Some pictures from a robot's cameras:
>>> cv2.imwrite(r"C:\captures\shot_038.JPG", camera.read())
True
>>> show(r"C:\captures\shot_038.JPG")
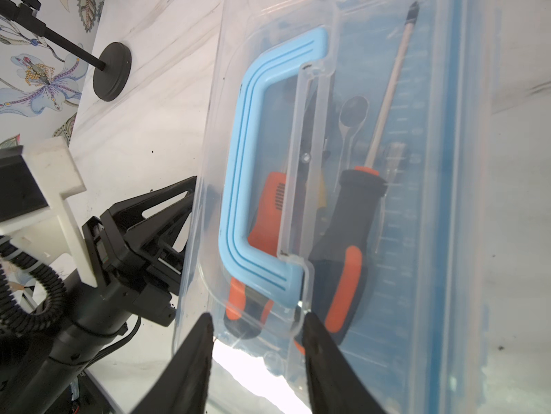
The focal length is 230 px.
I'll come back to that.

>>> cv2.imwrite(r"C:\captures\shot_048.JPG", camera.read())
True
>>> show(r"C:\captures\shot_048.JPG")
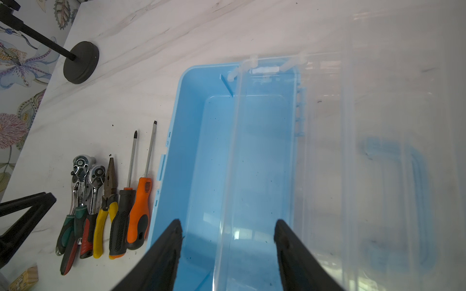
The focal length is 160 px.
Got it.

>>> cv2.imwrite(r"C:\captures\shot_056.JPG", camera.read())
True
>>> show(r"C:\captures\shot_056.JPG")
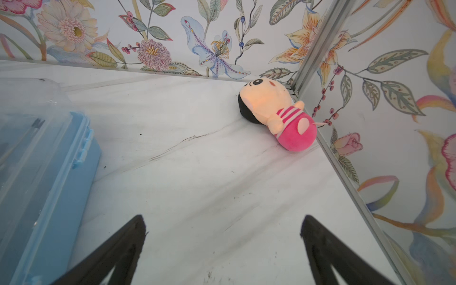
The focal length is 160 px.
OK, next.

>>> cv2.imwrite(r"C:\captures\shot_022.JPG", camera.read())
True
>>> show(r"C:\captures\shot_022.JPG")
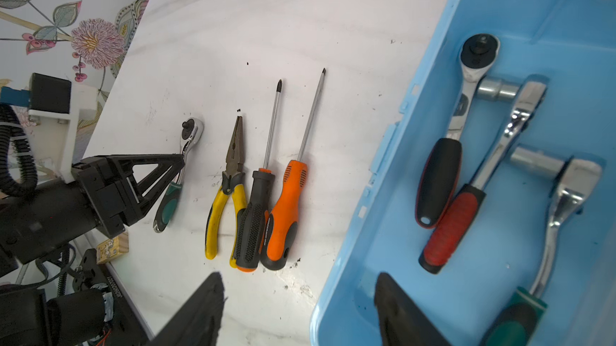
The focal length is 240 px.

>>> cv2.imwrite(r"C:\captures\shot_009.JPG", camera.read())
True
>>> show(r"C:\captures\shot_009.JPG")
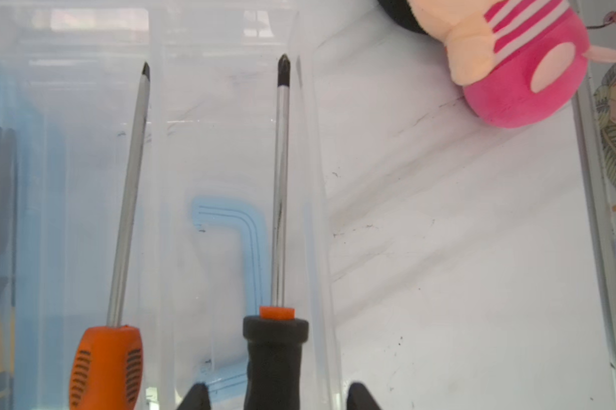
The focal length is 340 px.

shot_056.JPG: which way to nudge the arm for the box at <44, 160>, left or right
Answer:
Left
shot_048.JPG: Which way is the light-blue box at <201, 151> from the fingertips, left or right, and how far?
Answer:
Left 38 millimetres
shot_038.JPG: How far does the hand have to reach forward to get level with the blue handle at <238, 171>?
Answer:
61 millimetres
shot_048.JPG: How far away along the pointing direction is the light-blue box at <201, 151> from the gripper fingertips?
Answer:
166 millimetres
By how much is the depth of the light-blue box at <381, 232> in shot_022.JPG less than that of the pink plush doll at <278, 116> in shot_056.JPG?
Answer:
108 millimetres
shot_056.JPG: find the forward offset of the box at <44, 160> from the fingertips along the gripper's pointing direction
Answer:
79 millimetres
